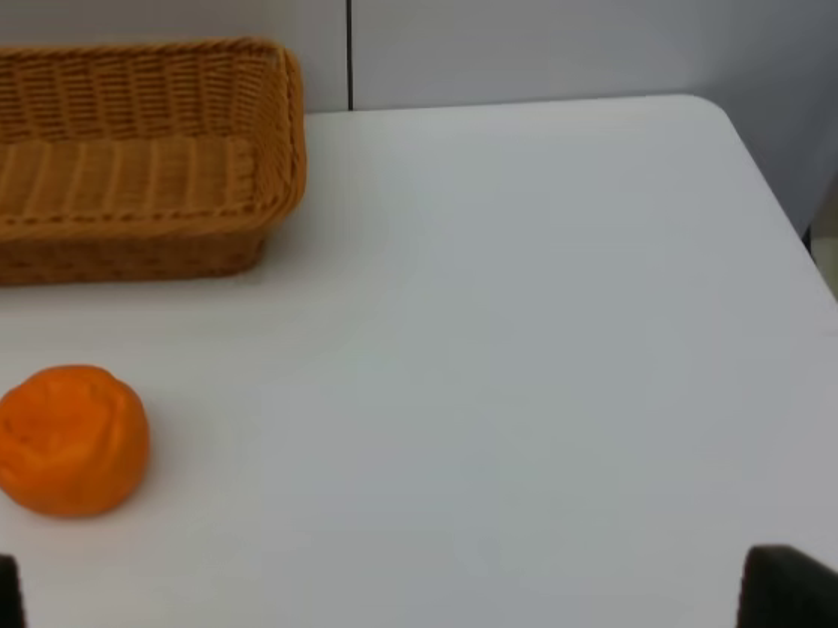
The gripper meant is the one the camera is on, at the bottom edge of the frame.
Q1. The orange at pixel (68, 436), relative to the gripper: left side or right side? Format: JSON
A1. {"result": "left"}

Q2. Distance from the jaw tips to the orange at pixel (68, 436) along the approach axis (millimetres)? Format: JSON
A2. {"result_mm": 277}

